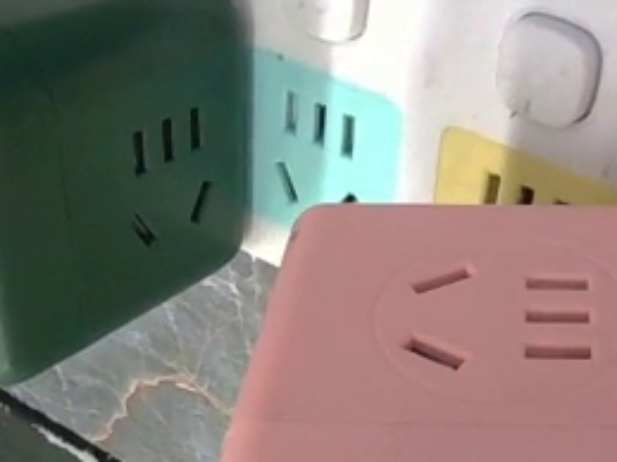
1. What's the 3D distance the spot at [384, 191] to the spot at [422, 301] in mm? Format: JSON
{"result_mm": 64}
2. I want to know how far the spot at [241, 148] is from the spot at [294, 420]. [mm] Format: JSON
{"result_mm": 94}
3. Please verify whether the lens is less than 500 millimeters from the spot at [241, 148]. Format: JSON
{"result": true}
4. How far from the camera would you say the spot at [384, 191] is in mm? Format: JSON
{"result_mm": 186}
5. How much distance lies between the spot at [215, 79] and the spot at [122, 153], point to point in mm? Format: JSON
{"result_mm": 22}
